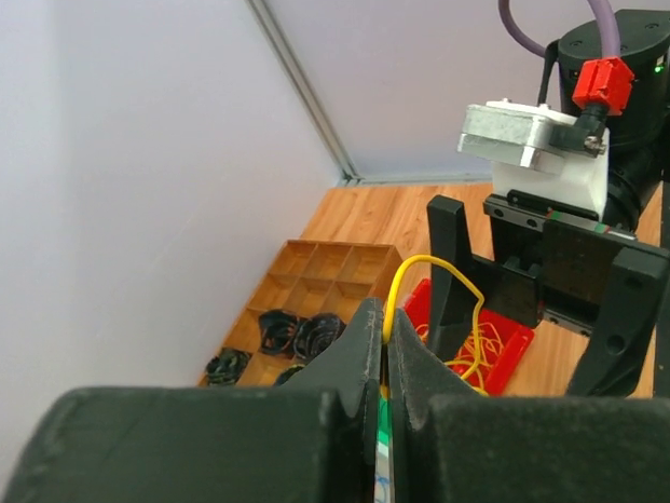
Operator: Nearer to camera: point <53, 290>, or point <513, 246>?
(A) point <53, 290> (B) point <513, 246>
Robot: B
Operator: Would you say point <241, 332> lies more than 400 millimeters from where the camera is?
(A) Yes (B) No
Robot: A
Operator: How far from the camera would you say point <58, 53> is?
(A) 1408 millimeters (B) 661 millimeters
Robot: B
